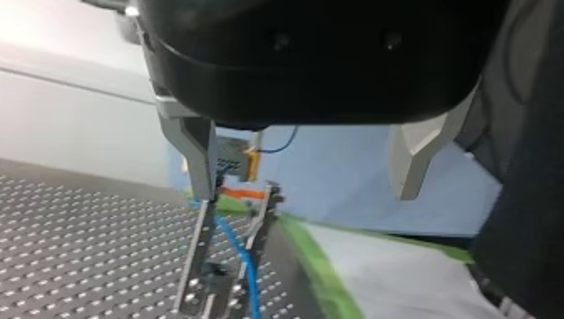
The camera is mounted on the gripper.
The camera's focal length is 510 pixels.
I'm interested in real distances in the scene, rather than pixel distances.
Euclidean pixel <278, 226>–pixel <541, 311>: 35.5 centimeters
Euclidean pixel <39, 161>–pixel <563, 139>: 95.6 centimeters
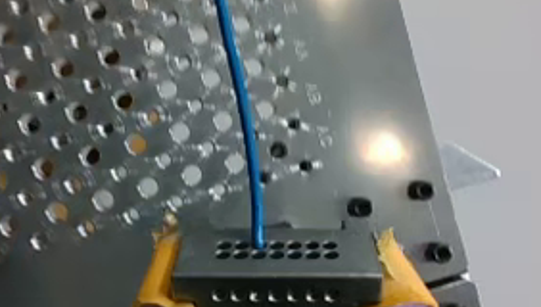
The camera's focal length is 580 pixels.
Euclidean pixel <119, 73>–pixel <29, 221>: 7.5 centimeters
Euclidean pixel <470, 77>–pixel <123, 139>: 16.8 centimeters
